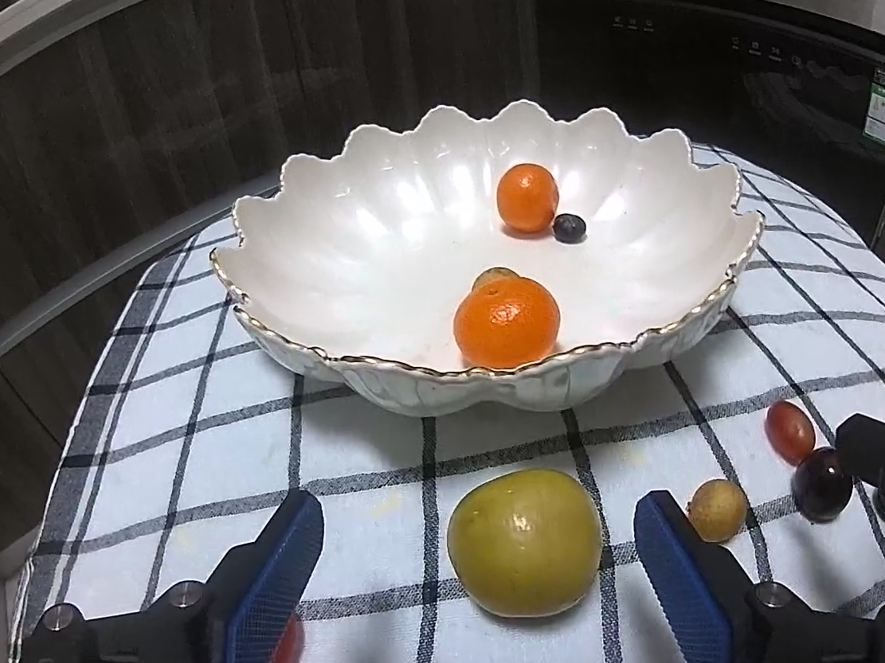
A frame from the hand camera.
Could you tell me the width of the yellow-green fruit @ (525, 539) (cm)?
4.5
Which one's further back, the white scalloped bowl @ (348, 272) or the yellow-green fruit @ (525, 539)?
white scalloped bowl
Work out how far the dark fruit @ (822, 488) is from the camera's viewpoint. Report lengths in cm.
15.0
